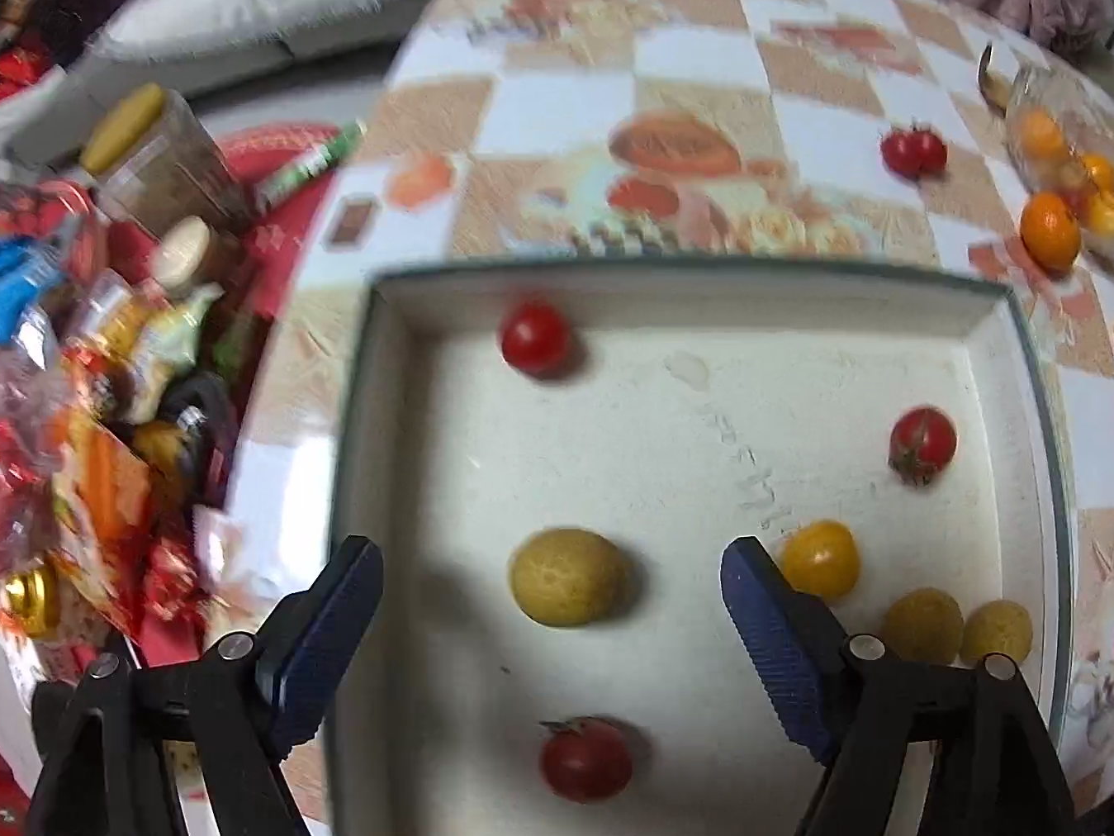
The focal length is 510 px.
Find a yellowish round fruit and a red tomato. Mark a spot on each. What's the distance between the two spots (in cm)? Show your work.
Yellowish round fruit: pixel (566, 577), depth ≈ 11.1 cm
Red tomato: pixel (585, 756), depth ≈ 9.8 cm
Offset in the image plane ≈ 4.3 cm
Depth offset = 11.1 − 9.8 = 1.3 cm
Straight-line distance = √(offset in the image plane² + depth offset²) = √(4.3² + 1.3²) = 4.5 cm
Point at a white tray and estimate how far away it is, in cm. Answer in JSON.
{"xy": [736, 397], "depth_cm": 14.4}
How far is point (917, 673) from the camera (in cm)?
5.7
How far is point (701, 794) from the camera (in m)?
0.106
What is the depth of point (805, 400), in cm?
14.2
